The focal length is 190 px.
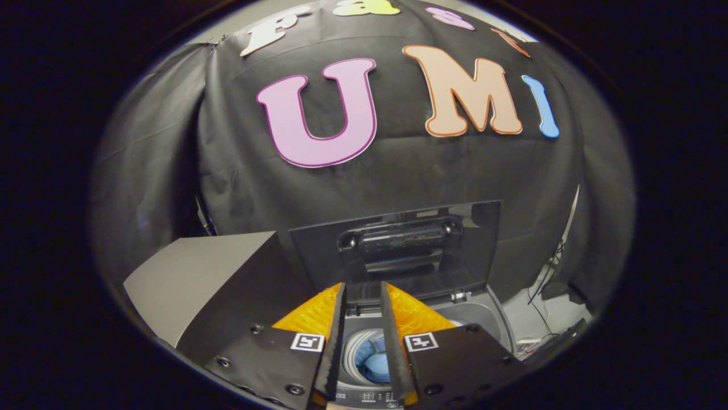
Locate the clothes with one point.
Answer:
(372,356)

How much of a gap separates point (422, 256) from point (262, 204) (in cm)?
47.0

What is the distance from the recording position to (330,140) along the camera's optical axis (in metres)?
0.393

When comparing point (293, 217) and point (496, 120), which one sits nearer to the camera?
point (496, 120)

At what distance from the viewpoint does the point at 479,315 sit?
0.257 m

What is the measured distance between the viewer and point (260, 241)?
0.249 m

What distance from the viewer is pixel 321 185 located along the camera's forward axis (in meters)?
0.458

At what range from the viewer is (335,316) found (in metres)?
0.090

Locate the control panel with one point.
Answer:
(372, 396)

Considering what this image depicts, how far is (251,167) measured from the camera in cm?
44.5

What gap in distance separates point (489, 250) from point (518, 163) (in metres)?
0.344

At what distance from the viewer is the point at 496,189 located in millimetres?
432

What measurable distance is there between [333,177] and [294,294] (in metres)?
0.313

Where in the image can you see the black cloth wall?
(398, 171)

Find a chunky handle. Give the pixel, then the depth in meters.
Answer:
(401,236), 0.280 meters

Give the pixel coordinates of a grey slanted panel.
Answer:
[187, 279]

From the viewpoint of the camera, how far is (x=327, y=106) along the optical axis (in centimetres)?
35.2

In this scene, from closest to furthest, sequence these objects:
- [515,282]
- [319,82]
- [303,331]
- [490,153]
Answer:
[303,331], [319,82], [490,153], [515,282]

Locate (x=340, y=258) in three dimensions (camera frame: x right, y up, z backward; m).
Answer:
(-0.047, -0.089, -0.302)

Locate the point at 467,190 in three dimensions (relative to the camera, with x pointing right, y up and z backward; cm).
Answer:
(25.7, 6.6, -43.6)

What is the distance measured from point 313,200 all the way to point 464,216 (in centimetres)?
36.7

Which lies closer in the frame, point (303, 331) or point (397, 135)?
point (303, 331)

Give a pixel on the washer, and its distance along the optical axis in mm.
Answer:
(483, 319), 247 mm
